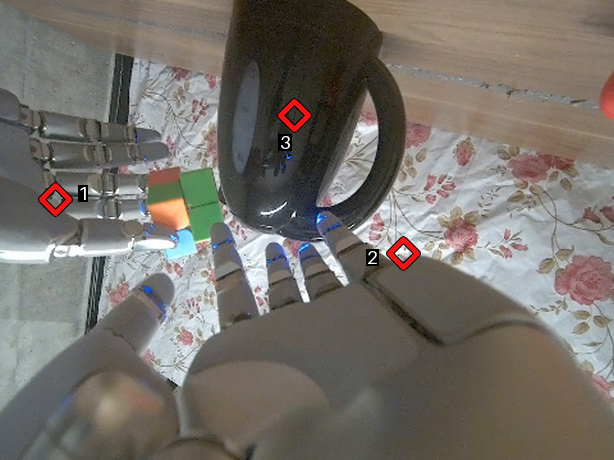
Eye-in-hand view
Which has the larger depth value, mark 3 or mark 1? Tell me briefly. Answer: Mark 3 is the more distant one.
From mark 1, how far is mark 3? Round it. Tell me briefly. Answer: ~20 centimeters
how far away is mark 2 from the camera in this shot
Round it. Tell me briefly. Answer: Close to 62 centimeters.
